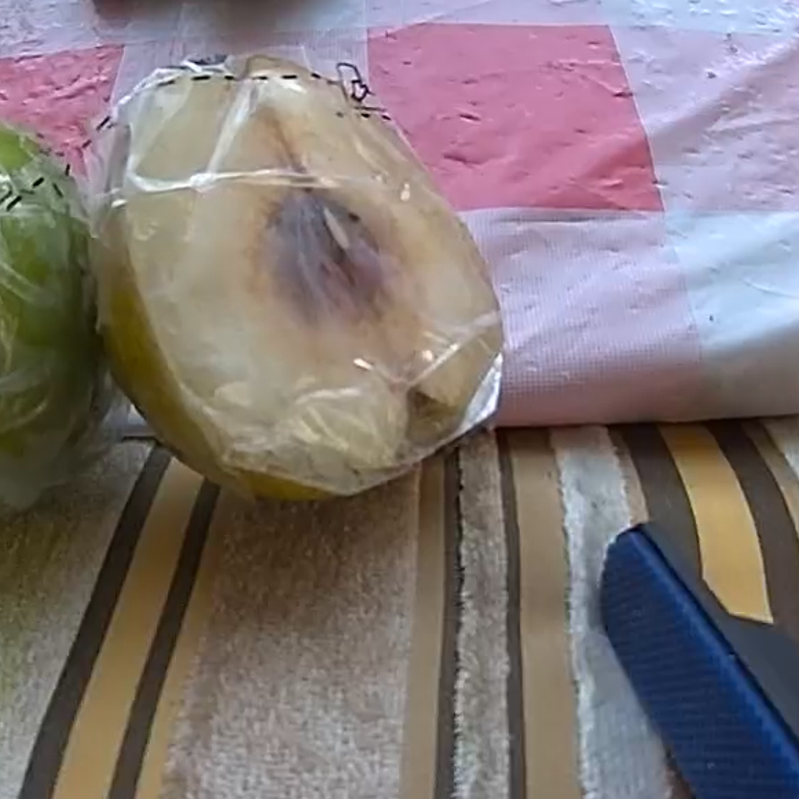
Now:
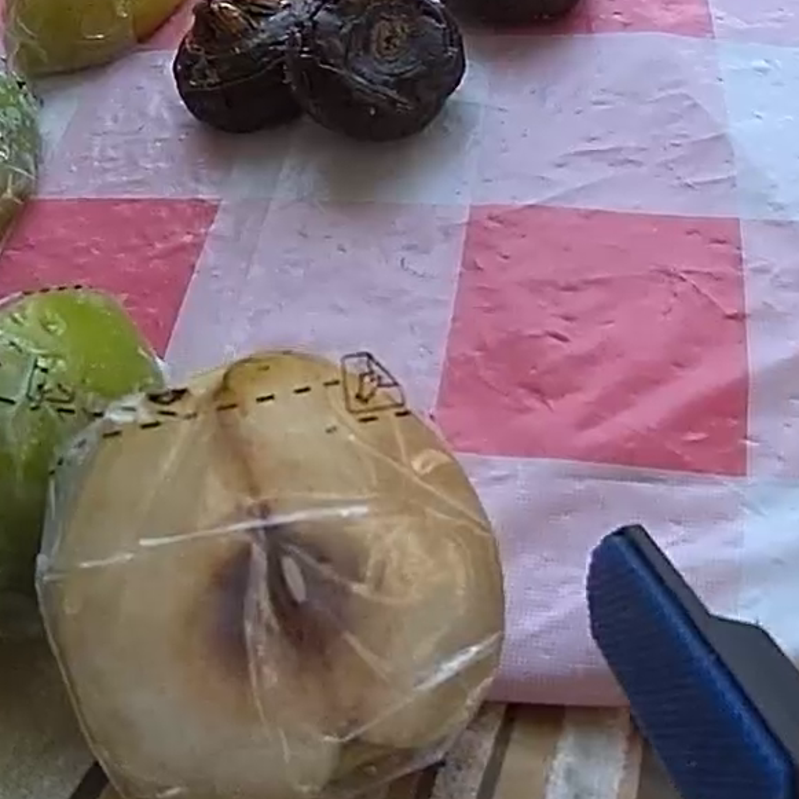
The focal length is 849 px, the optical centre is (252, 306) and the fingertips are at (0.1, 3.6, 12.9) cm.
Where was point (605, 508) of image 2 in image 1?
[549, 245]
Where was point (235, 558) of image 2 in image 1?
[284, 202]
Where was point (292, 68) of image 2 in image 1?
out of view
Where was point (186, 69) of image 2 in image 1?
out of view
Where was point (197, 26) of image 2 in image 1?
out of view
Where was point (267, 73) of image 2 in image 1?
out of view
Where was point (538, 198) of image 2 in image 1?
[426, 18]
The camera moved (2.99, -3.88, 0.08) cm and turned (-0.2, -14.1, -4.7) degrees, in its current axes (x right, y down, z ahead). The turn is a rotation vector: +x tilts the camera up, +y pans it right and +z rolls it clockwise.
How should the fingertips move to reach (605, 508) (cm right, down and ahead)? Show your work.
Match in image 1: (549, 245)
Lens distortion: too large to triangulate
Estimated depth ≈ 12.7 cm
Right of the camera ≈ 5.7 cm
Down from the camera ≈ 3.3 cm
Offset = (right, down, depth) − fingertips = (5.7, 3.3, 12.7) − (0.1, 3.6, 12.9) = (5.6, -0.3, -0.2) cm
Would closing now pinch that exact spot? no
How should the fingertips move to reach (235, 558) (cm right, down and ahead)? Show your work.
Match in image 1: (284, 202)
Lens distortion: small
Without the rotation = (284, 202) rotated by (0.2, 14.1, 4.7) degrees = (509, 206)
Parallax in y = 206 − 558 = -352 px
Pixels from centre = 206 − 306 = -100 px
Depth = (focal length × move down − pixels from centre × move ahead) ÷ parallax = (849 × (-3.88) − (-100) × 0.08) ÷ (-352) = (-3294.12 − (-8)) ÷ (-352) = -3286.12 ÷ (-352) = 9.3 cm
Right of the camera = (x − centre x) × depth ÷ focal length = (235 − 252) × 9.3 ÷ 849 = -0.2 cm
Down from the camera = (y − centre y) × depth ÷ focal length = (558 − 306) × 9.3 ÷ 849 = 2.8 cm
Offset = (right, down, depth) − fingertips = (-0.2, 2.8, 9.3) − (0.1, 3.6, 12.9) = (-0.3, -0.8, -3.6) cm
Would closing now pinch that exact spot? maybe
